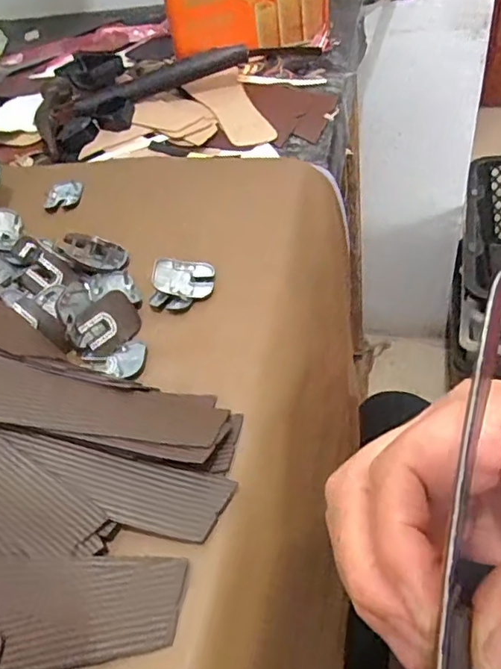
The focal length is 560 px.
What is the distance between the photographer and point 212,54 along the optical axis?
0.54m

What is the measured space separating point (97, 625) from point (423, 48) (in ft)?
2.83

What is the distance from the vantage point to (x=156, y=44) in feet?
2.28

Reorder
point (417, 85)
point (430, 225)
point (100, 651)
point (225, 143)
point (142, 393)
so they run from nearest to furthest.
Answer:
point (100, 651) < point (142, 393) < point (225, 143) < point (417, 85) < point (430, 225)

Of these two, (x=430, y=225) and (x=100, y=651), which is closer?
(x=100, y=651)

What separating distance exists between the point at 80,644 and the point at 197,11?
58.9cm

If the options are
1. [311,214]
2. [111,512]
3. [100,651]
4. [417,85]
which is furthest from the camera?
[417,85]

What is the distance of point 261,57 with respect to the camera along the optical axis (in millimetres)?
608

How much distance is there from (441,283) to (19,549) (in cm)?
112.3

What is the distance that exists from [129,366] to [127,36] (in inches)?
21.58

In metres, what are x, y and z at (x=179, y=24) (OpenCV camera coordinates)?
(-0.081, -0.353, 0.596)

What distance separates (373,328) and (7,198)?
1019 mm

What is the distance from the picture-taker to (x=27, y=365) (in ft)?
0.94

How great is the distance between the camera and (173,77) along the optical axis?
1.819ft

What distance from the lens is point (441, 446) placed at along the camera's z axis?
0.18m

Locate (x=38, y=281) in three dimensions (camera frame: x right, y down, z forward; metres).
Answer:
(-0.136, -0.035, 0.348)

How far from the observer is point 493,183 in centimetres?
109.0

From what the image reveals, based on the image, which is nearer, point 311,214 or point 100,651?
point 100,651

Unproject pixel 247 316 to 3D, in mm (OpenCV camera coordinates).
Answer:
(-2, -12, 345)

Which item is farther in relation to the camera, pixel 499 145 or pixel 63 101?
pixel 499 145

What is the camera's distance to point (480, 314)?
3.021 feet

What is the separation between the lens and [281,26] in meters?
0.60
